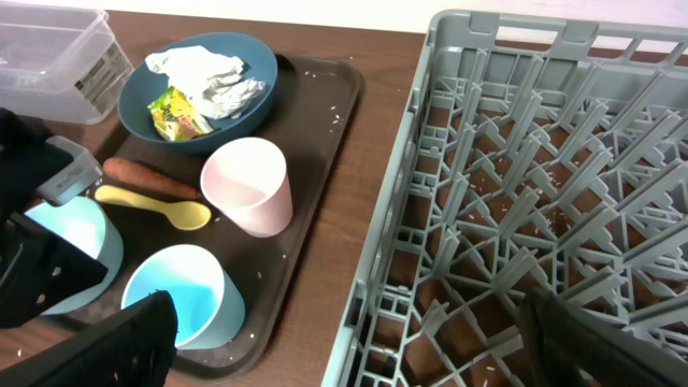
Q: I need to know whether the carrot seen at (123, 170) is less than 8 inches from the hand's fingertips. Answer yes or no.
A: No
Q: Left of the end effector or right of it, where's the pink cup?
A: That's left.
Q: Before grasping the black tray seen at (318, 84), what lateral and vertical alignment move is needed?
A: Move 1.3 inches to the left and 0.3 inches up.
Q: Quick check: fingertips to the black tray, along the approach axis, how far?
A: Something like 16.7 inches.
Q: Distance the end effector must still advance to draw level with the pink cup?
A: Around 9.8 inches to go.
